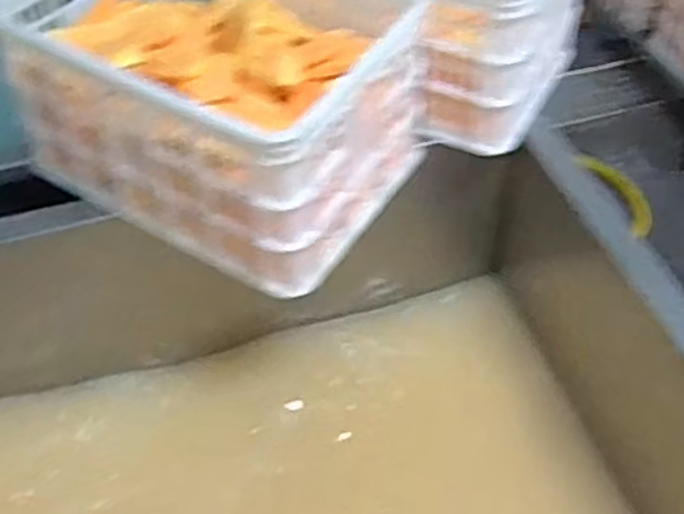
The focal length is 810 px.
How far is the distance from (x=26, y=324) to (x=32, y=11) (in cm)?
49.6

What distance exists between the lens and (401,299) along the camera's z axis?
59.19 inches

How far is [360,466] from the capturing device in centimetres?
130.6

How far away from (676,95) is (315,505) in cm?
141.8

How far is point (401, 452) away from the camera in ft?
4.316

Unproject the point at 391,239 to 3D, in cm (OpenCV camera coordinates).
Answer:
(9.3, -3.7, 149.2)

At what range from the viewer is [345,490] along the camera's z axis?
50.46 inches

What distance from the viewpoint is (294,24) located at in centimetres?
110.8

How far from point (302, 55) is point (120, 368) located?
2.186ft

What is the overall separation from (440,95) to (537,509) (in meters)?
0.627

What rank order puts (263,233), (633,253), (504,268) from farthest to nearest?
(504,268) → (633,253) → (263,233)

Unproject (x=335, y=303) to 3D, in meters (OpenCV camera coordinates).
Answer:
(-0.010, 0.077, 1.508)

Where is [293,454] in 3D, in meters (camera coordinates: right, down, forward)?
(-0.074, 0.300, 1.322)

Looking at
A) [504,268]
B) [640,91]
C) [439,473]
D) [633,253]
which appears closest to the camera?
[633,253]

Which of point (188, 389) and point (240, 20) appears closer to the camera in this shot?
point (240, 20)

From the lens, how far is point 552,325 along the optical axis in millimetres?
1374

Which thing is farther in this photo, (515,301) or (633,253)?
(515,301)

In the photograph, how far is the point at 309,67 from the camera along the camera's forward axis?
1.054 m

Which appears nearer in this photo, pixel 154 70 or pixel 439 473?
pixel 154 70

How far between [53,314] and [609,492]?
0.899 meters

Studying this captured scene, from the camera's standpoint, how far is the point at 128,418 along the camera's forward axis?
4.392 ft

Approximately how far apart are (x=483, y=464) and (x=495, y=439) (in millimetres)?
46

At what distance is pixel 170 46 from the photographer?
1096 millimetres
